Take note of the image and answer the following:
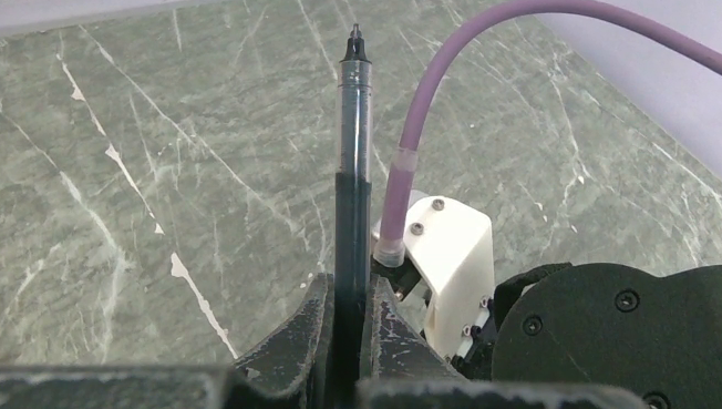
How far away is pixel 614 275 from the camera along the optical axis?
0.418 feet

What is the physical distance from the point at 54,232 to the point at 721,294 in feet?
1.275

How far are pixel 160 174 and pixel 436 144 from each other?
10.43 inches

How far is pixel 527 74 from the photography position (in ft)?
2.011

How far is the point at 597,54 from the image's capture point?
0.707 m

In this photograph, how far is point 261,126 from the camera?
0.454 metres

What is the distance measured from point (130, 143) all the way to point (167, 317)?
6.40 inches

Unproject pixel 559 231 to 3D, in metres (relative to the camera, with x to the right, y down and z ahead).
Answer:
(0.197, 0.026, 0.464)

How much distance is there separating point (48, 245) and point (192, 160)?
0.410ft

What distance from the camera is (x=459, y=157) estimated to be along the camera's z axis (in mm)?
492

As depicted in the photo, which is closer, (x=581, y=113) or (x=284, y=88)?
(x=284, y=88)

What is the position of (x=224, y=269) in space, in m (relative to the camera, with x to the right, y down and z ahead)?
(-0.102, 0.049, 0.361)

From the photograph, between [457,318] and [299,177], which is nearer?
[457,318]

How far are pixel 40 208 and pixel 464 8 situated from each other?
1.856 ft

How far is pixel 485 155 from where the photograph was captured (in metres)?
0.503

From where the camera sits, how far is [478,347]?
220 mm

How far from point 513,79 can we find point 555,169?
14.4 centimetres

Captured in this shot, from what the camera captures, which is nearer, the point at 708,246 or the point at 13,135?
the point at 13,135

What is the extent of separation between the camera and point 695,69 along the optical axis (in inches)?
24.18

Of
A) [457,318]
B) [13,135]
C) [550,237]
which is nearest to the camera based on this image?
[457,318]

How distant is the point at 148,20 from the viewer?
19.88 inches

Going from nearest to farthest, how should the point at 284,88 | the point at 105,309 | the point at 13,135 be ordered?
the point at 105,309, the point at 13,135, the point at 284,88

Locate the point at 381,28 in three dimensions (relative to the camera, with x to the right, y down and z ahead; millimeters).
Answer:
(26, -215, 596)
